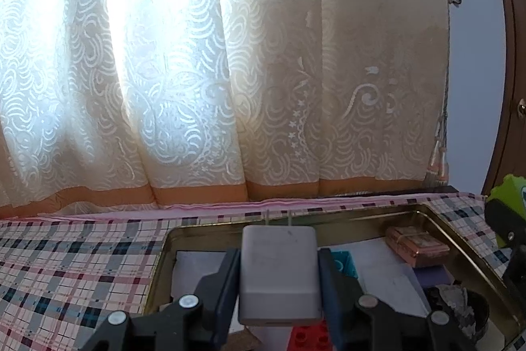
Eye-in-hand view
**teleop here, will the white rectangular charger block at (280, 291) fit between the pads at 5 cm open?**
Yes.

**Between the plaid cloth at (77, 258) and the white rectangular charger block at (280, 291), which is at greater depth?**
It's the plaid cloth.

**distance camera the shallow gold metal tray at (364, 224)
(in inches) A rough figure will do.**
Roughly 10 in from the viewpoint.

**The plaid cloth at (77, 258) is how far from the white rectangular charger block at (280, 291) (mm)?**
Around 294 mm, point to point.

